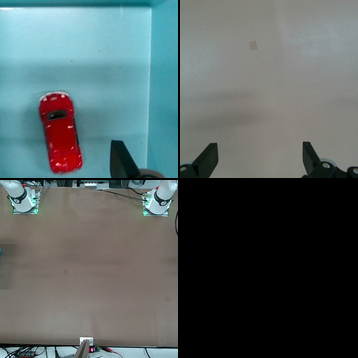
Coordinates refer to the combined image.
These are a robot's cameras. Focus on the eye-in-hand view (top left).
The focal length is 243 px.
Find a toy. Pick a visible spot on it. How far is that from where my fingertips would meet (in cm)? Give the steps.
Where the fingertips would meet: at (41, 146), depth ≈ 16.4 cm
Toy: at (59, 131), depth ≈ 29.4 cm
Forward = object depth - fingertip depth = 29.4 - 16.4 = 13.0 cm
Right of the fingertips ≈ 1.4 cm
Down from the fingertips ≈ 2.9 cm
Total distance = √(forward² + right² + down²) = √(13.0² + 1.4² + 2.9²) = 13.4 cm
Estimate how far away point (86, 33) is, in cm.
33.2
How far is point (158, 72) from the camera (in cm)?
32.1
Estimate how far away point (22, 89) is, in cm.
33.3
